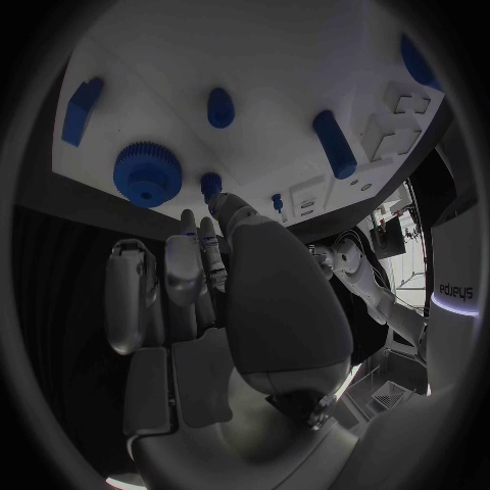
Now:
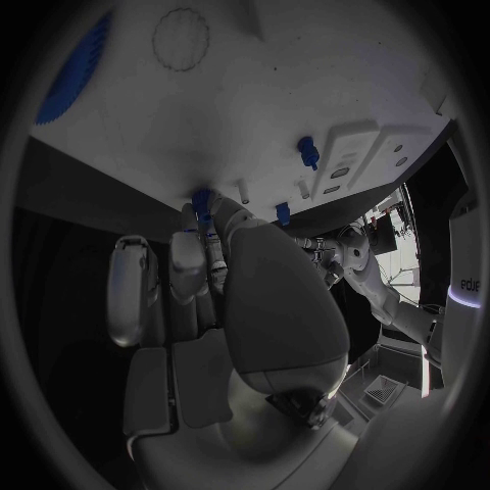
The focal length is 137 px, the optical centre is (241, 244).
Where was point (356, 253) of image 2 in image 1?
[344, 258]
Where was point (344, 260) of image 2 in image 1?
[335, 264]
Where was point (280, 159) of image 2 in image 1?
[262, 205]
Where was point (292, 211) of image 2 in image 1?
[283, 226]
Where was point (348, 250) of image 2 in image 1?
[337, 255]
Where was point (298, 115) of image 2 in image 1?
[266, 189]
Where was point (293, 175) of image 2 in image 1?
[274, 209]
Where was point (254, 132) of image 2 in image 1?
[245, 199]
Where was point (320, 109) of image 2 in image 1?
[278, 184]
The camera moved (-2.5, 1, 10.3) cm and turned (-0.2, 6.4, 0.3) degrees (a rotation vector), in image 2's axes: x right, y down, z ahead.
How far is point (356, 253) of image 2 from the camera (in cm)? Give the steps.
In image 1: (344, 258)
Lens distortion: too large to triangulate
Depth ≈ 27.4 cm
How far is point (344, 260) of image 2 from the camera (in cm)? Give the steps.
In image 1: (335, 264)
Lens distortion: too large to triangulate
Depth ≈ 30.1 cm
